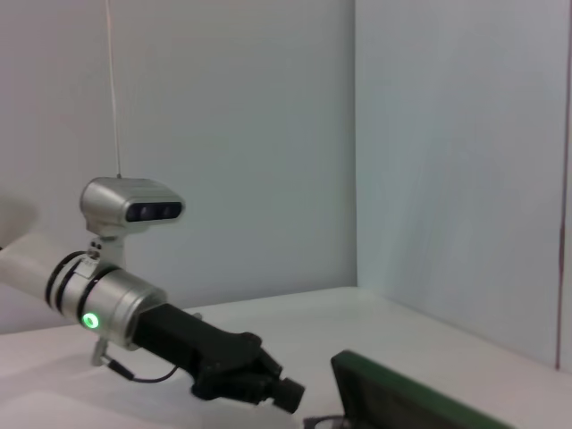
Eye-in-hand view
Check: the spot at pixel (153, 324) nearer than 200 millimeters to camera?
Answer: nope
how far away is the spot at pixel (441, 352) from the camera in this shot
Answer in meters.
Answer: about 0.653 meters
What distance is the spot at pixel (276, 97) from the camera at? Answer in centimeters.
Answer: about 84.2 centimeters
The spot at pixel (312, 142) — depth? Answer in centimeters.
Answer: about 88.7 centimeters
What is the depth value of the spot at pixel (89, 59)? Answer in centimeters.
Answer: about 71.6 centimeters
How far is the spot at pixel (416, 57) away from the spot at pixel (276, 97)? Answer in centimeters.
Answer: about 22.3 centimeters
